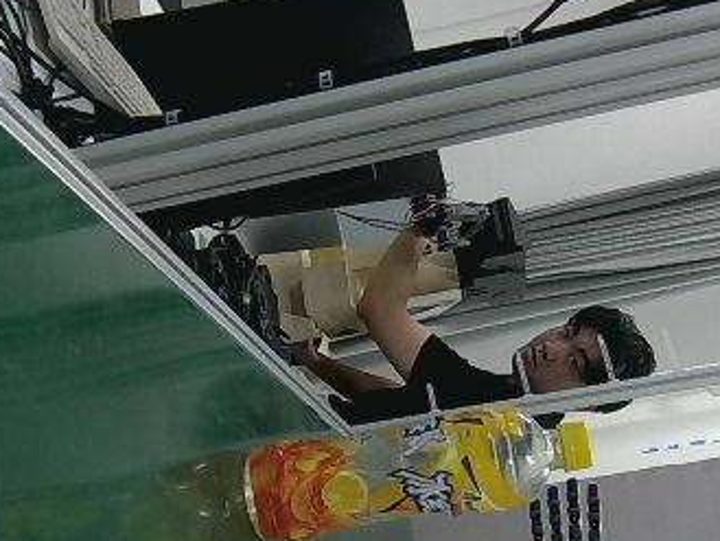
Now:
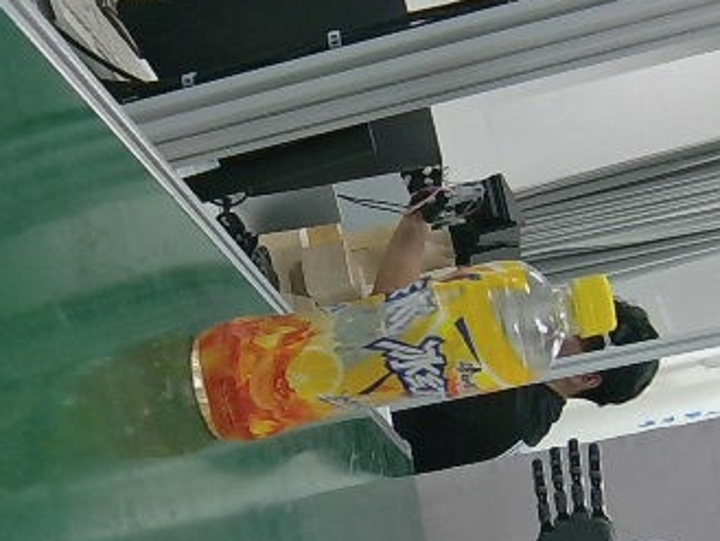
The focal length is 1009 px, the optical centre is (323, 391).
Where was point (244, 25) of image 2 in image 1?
[243, 50]
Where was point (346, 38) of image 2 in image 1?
[339, 79]
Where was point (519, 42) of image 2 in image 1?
[520, 90]
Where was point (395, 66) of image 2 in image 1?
[389, 111]
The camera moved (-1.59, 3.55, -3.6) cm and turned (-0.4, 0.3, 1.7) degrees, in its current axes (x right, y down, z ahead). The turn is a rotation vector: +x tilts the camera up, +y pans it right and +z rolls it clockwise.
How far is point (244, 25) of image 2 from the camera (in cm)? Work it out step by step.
In image 1: (243, 50)
Lens distortion: small
Without the rotation = (243, 50) rotated by (0.4, -0.3, -1.7) degrees = (227, 45)
Disparity in y = 45 - 25 = 20 px
Pixels from centre = 45 - 391 = -346 px
Depth = (focal length * move down - pixels from centre * move ahead) / disparity = (1009 * 3.55 - (-346) * (-3.6)) / 20 = (3581.95 - 1245.6) / 20 = 2336.35 / 20 = 116.8 cm
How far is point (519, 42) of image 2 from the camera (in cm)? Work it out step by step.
In image 1: (520, 90)
Lens distortion: small
Without the rotation = (520, 90) rotated by (0.4, -0.3, -1.7) degrees = (506, 77)
Disparity in y = 77 - 42 = 35 px
Pixels from centre = 77 - 391 = -314 px
Depth = (focal length * move down - pixels from centre * move ahead) / disparity = (1009 * 3.55 - (-314) * (-3.6)) / 35 = (3581.95 - 1130.4) / 35 = 2451.55 / 35 = 70.0 cm
